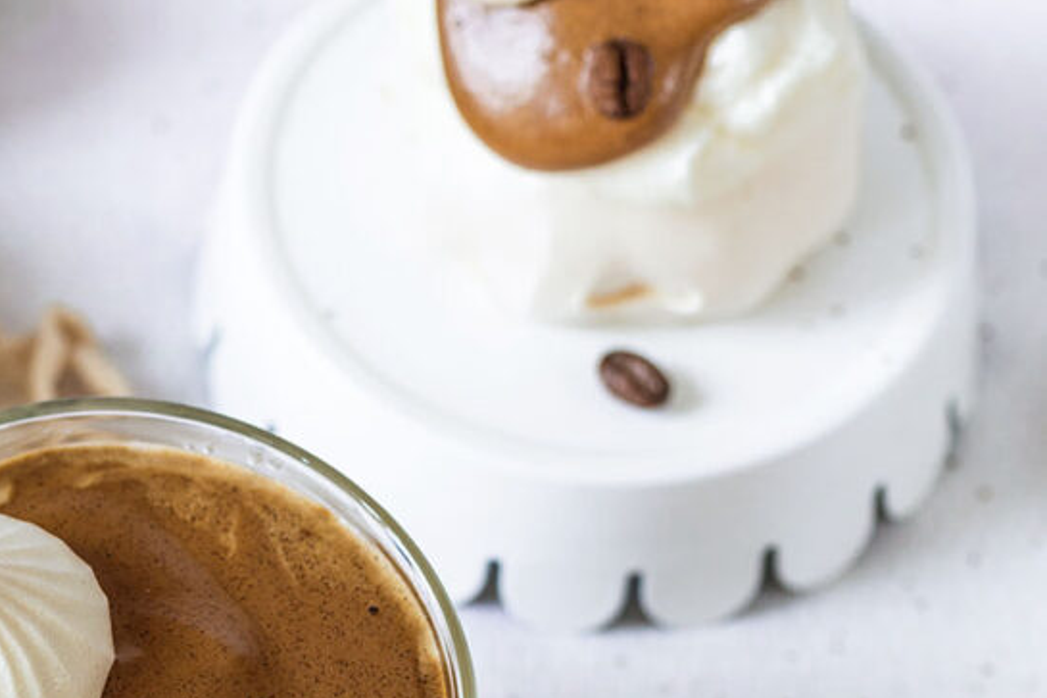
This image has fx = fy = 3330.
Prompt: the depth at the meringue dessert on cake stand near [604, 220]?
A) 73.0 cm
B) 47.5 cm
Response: B

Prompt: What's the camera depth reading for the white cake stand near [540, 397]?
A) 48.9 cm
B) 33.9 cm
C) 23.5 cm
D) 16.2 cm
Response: A

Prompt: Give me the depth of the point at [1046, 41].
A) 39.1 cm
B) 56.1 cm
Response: B

